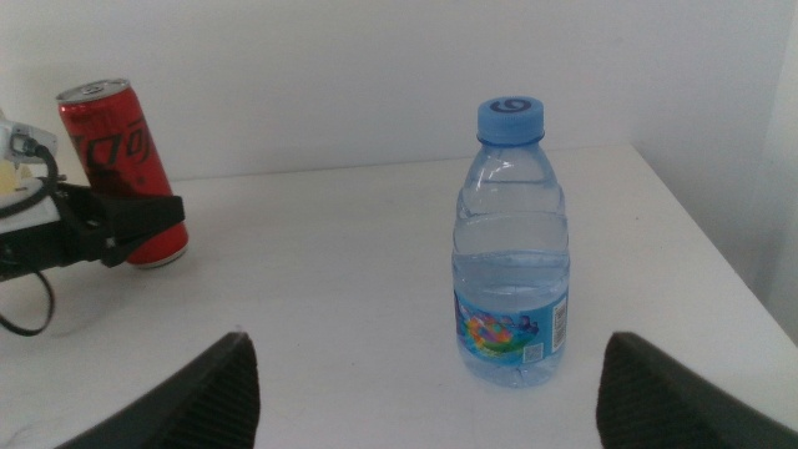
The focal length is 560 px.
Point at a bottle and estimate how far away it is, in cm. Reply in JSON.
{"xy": [511, 260], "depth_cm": 28.6}
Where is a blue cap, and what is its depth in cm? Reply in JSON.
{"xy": [508, 114], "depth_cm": 25.2}
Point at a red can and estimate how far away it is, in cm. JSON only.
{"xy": [101, 112], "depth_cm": 41.5}
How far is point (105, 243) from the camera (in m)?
0.412
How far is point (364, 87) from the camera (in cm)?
59.9
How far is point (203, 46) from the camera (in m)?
0.583
